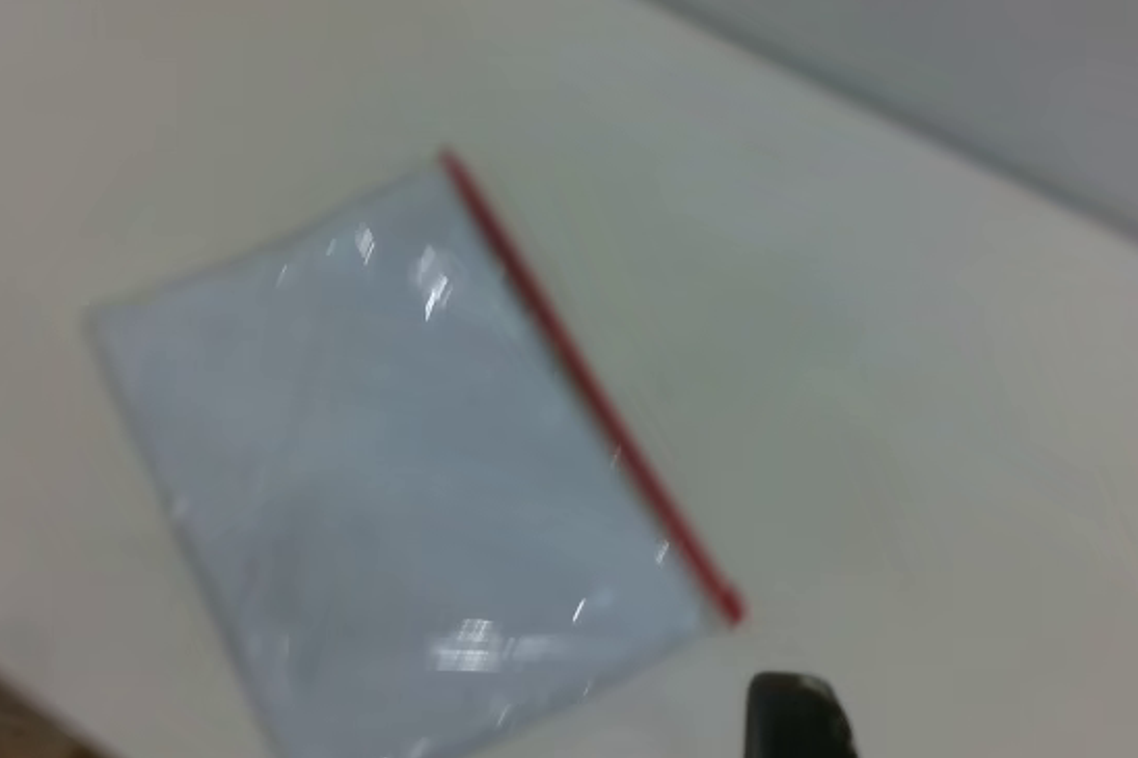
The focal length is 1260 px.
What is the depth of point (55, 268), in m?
0.717
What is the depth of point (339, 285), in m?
0.717
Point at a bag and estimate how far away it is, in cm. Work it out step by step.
Position in the image: (387, 491)
Edge pixels: (196, 571), (594, 381)
Size in the image = sqrt((594 - 196)**2 + (571 - 381)**2) = 441 px
True size ~ 23.0 cm
Depth = focal length * true size / size in the image = 1260 * 23.0 / 441 = 65.7 cm
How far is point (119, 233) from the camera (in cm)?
72.9
